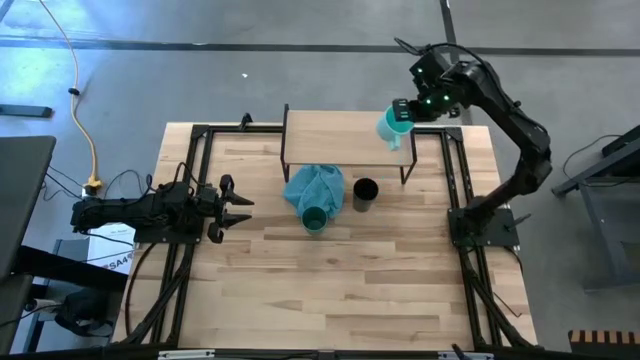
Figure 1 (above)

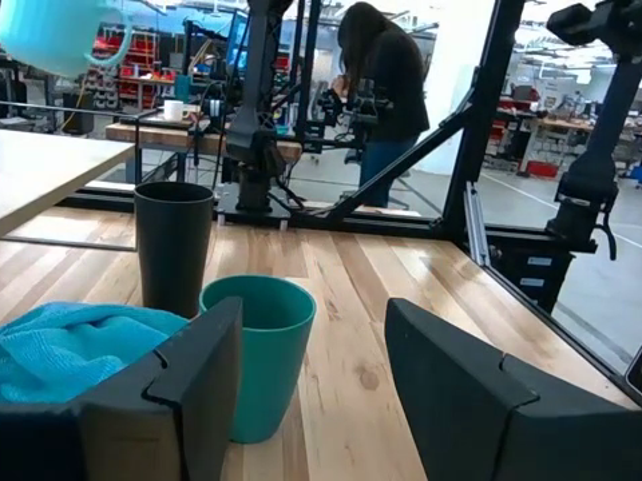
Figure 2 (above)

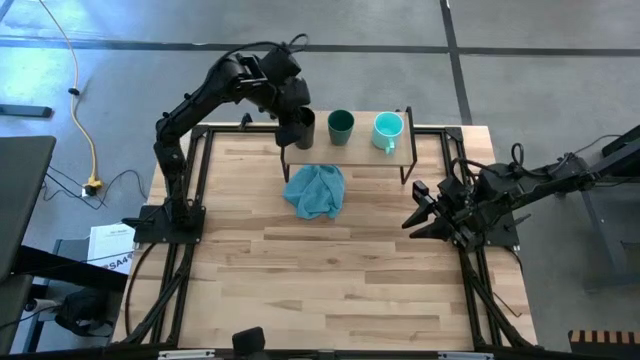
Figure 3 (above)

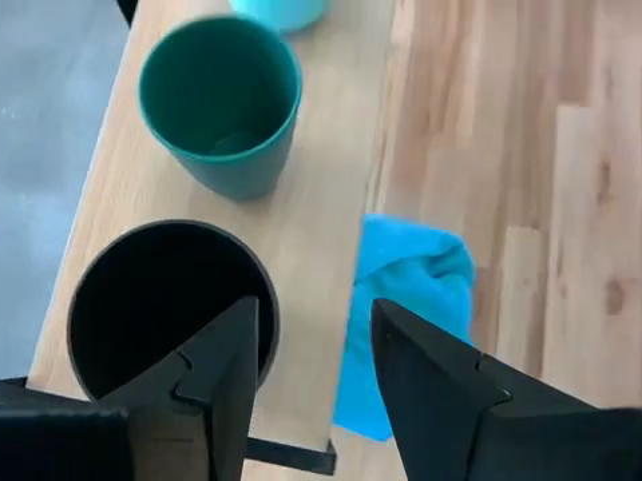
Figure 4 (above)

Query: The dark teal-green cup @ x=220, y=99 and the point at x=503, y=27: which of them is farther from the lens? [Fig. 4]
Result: The point at x=503, y=27.
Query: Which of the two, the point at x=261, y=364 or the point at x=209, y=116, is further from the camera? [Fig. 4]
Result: The point at x=209, y=116.
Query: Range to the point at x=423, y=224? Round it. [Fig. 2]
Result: 84 centimeters.
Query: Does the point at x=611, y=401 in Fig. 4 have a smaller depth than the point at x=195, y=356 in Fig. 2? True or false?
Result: False.
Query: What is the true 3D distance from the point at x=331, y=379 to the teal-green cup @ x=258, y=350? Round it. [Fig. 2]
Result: 14 centimeters.
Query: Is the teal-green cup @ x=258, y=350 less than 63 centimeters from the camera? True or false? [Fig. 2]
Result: True.
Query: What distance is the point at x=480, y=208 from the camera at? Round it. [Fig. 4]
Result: 46 centimeters.
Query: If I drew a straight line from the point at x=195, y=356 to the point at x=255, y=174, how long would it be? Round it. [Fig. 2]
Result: 68 centimeters.
